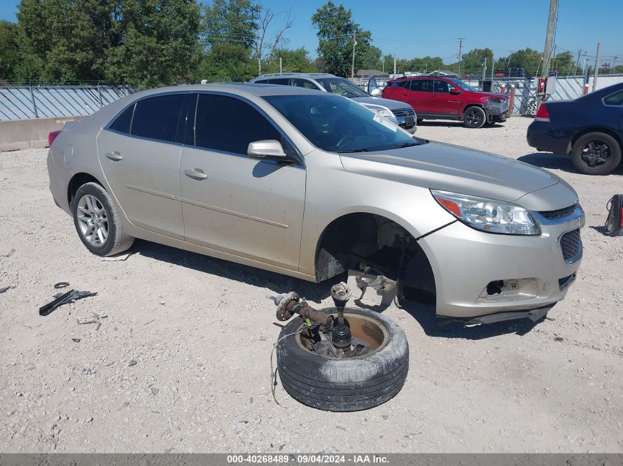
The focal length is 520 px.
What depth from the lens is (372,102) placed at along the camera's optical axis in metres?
12.8

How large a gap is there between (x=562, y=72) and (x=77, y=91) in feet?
181

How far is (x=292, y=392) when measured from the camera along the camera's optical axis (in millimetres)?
3025

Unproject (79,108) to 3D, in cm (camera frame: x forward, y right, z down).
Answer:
(2109, -943, -505)

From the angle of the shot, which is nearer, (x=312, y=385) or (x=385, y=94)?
(x=312, y=385)

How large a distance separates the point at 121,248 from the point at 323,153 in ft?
8.36

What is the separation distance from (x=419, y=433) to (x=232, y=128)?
2.75 meters

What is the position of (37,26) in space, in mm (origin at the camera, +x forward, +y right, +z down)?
(31703, -16709, -12644)

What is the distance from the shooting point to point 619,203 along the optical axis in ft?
18.1

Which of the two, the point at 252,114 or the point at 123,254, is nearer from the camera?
the point at 252,114

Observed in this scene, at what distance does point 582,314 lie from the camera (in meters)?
4.03

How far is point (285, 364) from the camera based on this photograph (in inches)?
119

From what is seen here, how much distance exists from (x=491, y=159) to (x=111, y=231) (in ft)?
11.7

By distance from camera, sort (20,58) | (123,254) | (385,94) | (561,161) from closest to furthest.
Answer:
(123,254) → (561,161) → (385,94) → (20,58)

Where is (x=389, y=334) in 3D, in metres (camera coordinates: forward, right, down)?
(3.23, 0.48, 0.64)

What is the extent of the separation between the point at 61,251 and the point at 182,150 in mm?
2143

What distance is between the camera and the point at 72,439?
2779 mm

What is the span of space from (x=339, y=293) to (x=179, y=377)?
1.17 meters

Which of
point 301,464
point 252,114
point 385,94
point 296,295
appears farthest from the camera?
point 385,94

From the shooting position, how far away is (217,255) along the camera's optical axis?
442cm

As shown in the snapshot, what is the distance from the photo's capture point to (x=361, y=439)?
8.98 feet

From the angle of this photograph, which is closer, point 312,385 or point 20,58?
point 312,385

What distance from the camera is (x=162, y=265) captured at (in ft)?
17.0
